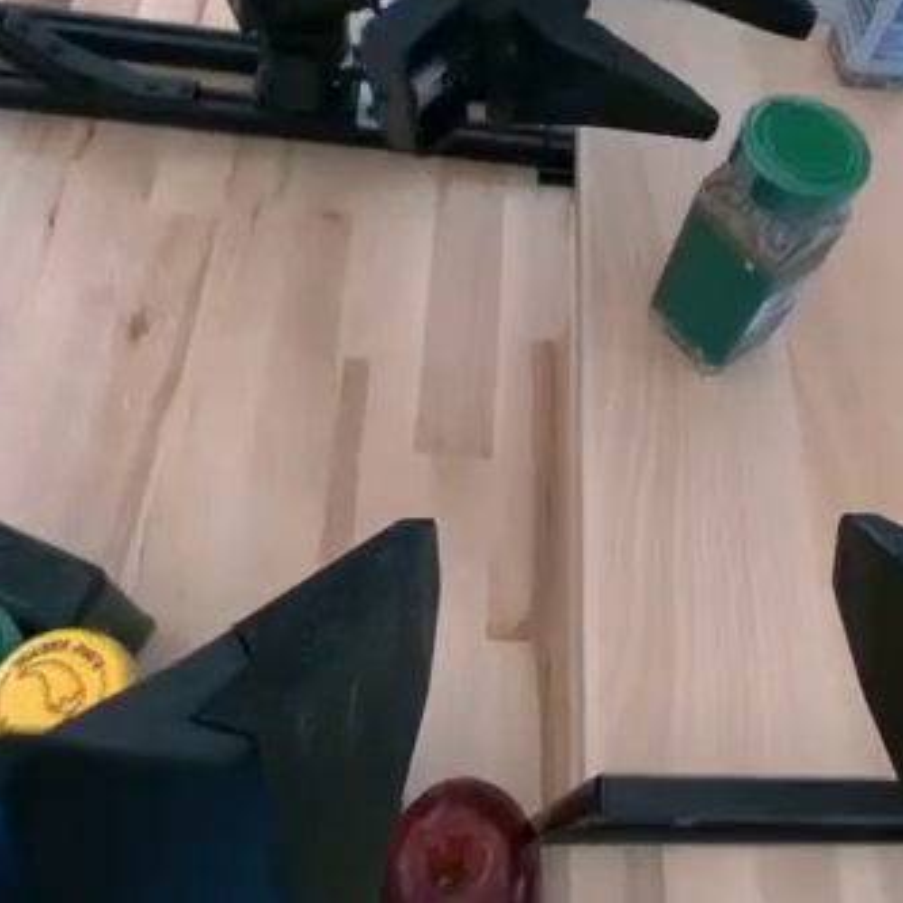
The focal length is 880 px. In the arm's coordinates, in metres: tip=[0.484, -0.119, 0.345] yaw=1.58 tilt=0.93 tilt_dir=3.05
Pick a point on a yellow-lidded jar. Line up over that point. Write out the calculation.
Yellow-lidded jar: pixel (63, 668)
Going straight down, the gripper lands at: (481, 840)
Gap right in the picture ≈ -0.155 m
Gap up in the picture ≈ 0.047 m
Picture right, in the arm's axes = (cos(yaw), sin(yaw)) = (cos(1.58), sin(1.58)) = (-0.009, 1.000)
Picture up, in the arm's axes = (-sin(yaw), cos(yaw)) = (-1.000, -0.009)
Move = gap right * picture right + gap up * picture up = -0.155 * (-0.009, 1.000) + 0.047 * (-1.000, -0.009) = (-0.046, -0.155) m
Target = tip + move = (0.484, -0.119) + (-0.046, -0.155) = (0.438, -0.274) m
Length of the move = sqrt((-0.046)^2 + (-0.155)^2) = 0.162 m
Lined up before the move (within 0.02 m)? 0.162 >= 0.02, so no
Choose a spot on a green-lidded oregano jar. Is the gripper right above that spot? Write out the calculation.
Green-lidded oregano jar: pixel (768, 212)
Going straight down, the gripper lands at: (481, 840)
Gap right in the picture ≈ 0.074 m
Gap up in the picture ≈ 0.173 m
Picture right, in the arm's axes = (cos(yaw), sin(yaw)) = (cos(1.58), sin(1.58)) = (-0.009, 1.000)
Picture up, in the arm's axes = (-sin(yaw), cos(yaw)) = (-1.000, -0.009)
Move = gap right * picture right + gap up * picture up = 0.074 * (-0.009, 1.000) + 0.173 * (-1.000, -0.009) = (-0.174, 0.072) m
Target = tip + move = (0.484, -0.119) + (-0.174, 0.072) = (0.310, -0.047) m
Length of the move = sqrt((-0.174)^2 + 0.072^2) = 0.188 m
Lined up (within 0.02 m)? 0.188 >= 0.02, so no
